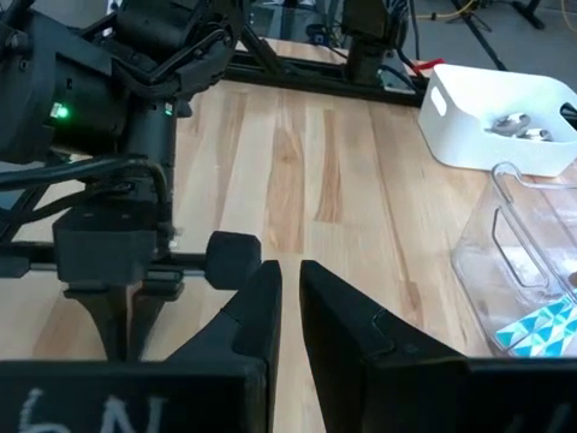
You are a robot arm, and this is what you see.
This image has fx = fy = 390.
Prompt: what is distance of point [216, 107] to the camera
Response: 21.7 in

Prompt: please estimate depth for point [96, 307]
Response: 9.7 in

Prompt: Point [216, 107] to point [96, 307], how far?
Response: 14.7 in

